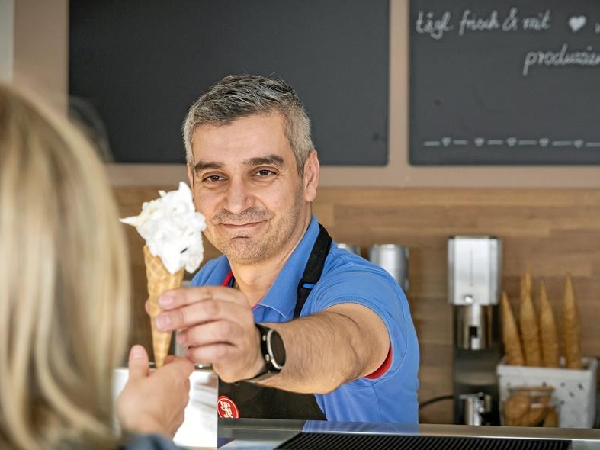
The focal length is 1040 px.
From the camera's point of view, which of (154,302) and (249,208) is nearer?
(154,302)

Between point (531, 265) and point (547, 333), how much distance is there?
25 centimetres

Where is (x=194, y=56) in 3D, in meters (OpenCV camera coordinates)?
(-0.33, -0.52, 3.22)

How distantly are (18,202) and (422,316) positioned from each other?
2.56 meters

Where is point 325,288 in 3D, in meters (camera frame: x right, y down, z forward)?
(0.04, 0.10, 1.58)

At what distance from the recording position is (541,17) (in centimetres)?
301

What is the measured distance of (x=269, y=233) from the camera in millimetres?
1714

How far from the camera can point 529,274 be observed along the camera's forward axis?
2965mm

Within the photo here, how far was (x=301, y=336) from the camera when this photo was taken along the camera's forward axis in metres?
1.22

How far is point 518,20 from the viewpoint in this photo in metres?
3.02

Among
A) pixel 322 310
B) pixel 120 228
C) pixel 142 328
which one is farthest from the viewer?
pixel 142 328

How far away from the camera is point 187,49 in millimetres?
3225

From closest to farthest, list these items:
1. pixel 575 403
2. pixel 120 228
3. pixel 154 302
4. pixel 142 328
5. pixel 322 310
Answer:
1. pixel 120 228
2. pixel 154 302
3. pixel 322 310
4. pixel 575 403
5. pixel 142 328

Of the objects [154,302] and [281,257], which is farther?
[281,257]

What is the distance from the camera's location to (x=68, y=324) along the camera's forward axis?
26.1 inches

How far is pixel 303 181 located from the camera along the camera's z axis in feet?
5.89

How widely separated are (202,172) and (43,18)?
5.78 ft

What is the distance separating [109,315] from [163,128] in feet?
8.46

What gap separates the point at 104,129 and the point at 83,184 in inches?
106

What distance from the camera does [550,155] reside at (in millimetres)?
3017

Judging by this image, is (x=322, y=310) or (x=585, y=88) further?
(x=585, y=88)

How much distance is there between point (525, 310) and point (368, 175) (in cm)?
61

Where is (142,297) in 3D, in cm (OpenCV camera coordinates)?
(-47, 22, 313)
